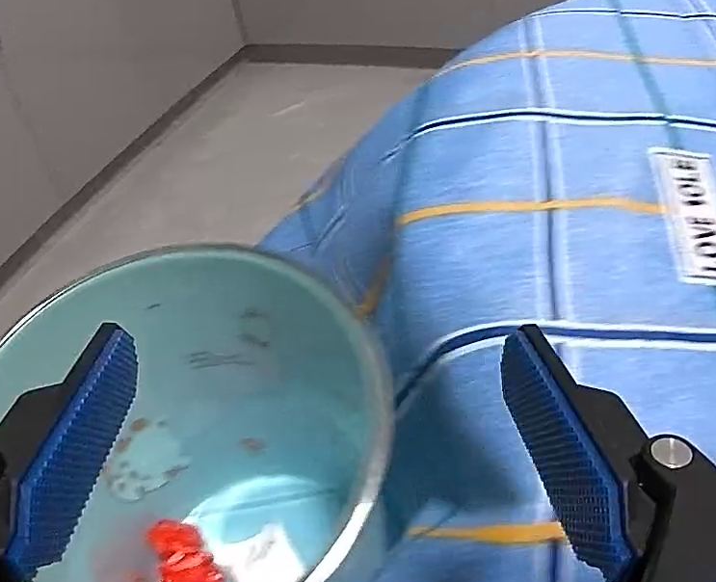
Query: how far is pixel (592, 449) from pixel (418, 471) in real life
A: 9.2 cm
B: 18.0 cm
Result: B: 18.0 cm
Query: What's the distance from my viewpoint to pixel (6, 294)?
A: 59.6 cm
B: 14.4 cm
C: 29.3 cm
D: 121.2 cm
Result: D: 121.2 cm
Query: Pixel (270, 149): more than 400 cm from the lens or not?
A: No
B: Yes
Result: A: No
Query: depth of pixel (418, 471)
A: 25.4 cm
B: 51.9 cm
C: 74.2 cm
D: 36.3 cm
Result: A: 25.4 cm
